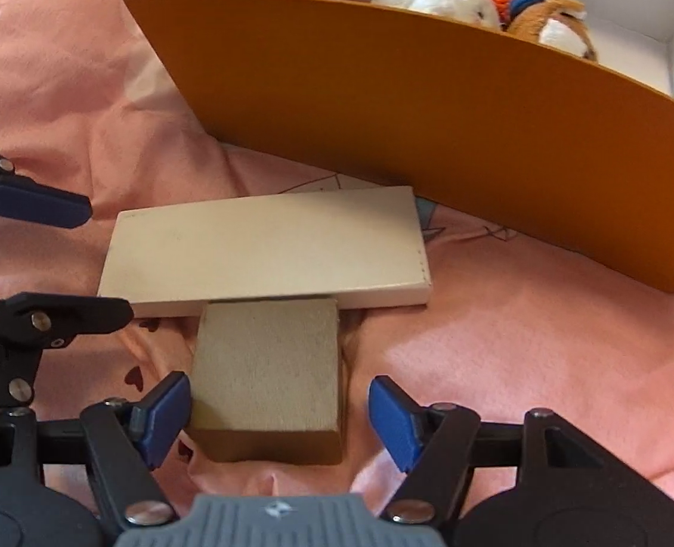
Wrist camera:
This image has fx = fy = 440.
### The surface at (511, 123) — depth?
0.149 m

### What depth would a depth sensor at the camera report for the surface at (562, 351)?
0.178 m

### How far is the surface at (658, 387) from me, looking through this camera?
0.162 m

